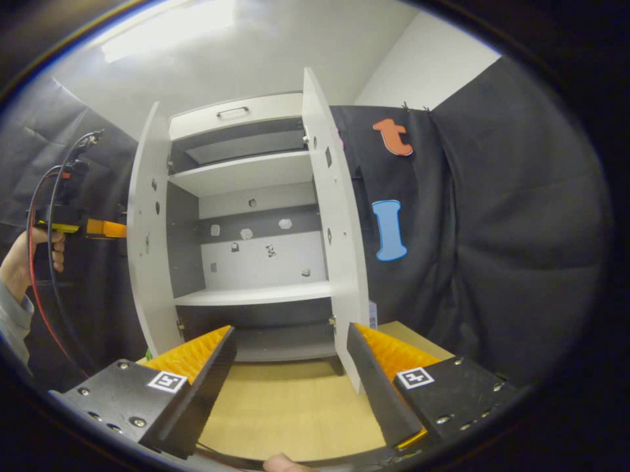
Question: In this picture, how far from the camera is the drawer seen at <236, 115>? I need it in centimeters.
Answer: 53.7 cm

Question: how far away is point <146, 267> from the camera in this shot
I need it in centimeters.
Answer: 35.9 cm

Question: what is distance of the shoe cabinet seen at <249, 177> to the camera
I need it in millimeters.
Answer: 667 mm

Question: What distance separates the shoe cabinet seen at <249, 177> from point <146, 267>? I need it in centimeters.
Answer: 46.7 cm

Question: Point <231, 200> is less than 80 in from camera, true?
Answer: Yes

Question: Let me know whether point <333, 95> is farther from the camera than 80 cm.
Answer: Yes

